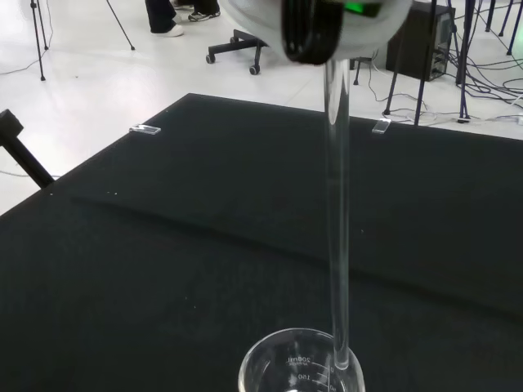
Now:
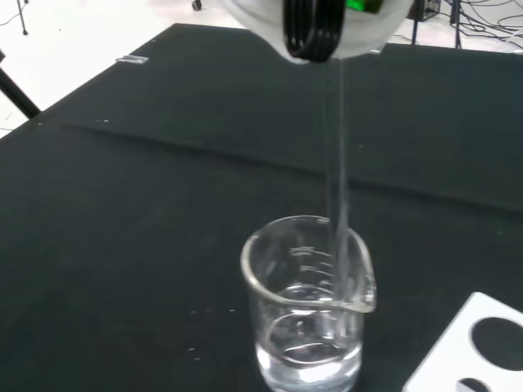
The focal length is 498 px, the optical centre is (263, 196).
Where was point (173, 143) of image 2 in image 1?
[179, 220]
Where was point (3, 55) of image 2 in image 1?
[20, 127]
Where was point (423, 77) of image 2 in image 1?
[425, 160]
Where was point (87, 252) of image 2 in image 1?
[88, 337]
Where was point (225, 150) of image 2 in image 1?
[229, 230]
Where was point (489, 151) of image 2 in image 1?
[488, 243]
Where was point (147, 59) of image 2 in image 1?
[159, 129]
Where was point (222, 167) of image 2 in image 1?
[225, 247]
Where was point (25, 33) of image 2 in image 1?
[43, 80]
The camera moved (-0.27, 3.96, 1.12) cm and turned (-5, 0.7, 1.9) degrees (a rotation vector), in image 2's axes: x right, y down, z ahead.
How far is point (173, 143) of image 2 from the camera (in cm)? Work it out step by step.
Same point in image 1: (179, 220)
Lens distortion: small
Without the rotation = (179, 220) rotated by (5, -0.7, -1.9) degrees = (173, 179)
Disparity in y = 179 - 143 = 36 px
Pixels from centre = 179 - 196 = -17 px
Depth = (focal length · move down - pixels from centre · move ahead) / disparity = (498 · 3.96 - (-17) · 1.12) / 36 = (1972.08 - (-19.04)) / 36 = 1991.12 / 36 = 55.3 cm
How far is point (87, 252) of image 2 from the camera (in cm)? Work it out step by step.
Same point in image 1: (88, 337)
Lens distortion: small
Without the rotation = (88, 337) rotated by (5, -0.7, -1.9) degrees = (89, 297)
Disparity in y = 297 - 252 = 45 px
Pixels from centre = 297 - 196 = 101 px
Depth = (focal length · move down - pixels from centre · move ahead) / disparity = (498 · 3.96 - 101 · 1.12) / 45 = (1972.08 - 113.12) / 45 = 1858.96 / 45 = 41.3 cm
